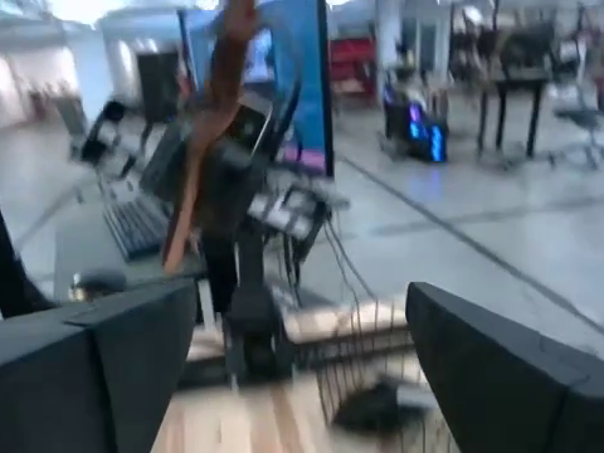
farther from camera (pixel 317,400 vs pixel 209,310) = pixel 209,310
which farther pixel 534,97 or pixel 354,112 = pixel 354,112
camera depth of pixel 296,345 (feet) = 2.6
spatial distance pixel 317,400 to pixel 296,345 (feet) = 0.4
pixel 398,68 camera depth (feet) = 17.4
